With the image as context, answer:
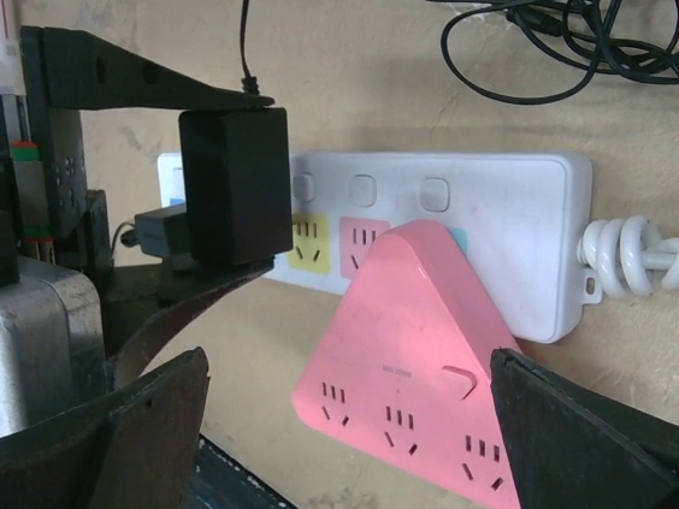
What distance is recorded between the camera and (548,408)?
0.101 meters

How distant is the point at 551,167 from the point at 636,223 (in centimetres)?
3.7

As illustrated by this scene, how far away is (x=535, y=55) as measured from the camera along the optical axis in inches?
8.92

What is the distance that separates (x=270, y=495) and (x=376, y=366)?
0.244 metres

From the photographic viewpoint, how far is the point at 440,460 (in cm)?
22.8

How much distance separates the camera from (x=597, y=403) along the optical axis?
0.094m

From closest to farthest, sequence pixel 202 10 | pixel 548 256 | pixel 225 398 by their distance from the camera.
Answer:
pixel 548 256, pixel 202 10, pixel 225 398

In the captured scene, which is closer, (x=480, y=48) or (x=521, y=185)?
(x=521, y=185)

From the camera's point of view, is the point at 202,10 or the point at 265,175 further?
the point at 202,10

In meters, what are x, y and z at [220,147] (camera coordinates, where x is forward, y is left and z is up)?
(0.231, 0.052, 0.047)

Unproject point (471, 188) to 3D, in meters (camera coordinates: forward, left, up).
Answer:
(0.225, -0.057, 0.029)

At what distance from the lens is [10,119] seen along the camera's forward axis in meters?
0.150

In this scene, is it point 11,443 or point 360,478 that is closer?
point 11,443

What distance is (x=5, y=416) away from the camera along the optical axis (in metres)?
0.111

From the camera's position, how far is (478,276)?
22.8 cm

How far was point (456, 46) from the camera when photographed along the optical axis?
0.251 m

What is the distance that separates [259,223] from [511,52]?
13.9 cm

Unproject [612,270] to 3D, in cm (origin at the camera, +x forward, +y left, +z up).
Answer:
(19.3, -10.3, -0.6)

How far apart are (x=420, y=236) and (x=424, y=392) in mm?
68

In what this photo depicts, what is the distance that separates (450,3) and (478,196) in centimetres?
9.9

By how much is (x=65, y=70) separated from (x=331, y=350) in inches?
6.56

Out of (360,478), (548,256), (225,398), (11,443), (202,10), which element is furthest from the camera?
(225,398)

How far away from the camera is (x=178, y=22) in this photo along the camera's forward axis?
398 millimetres
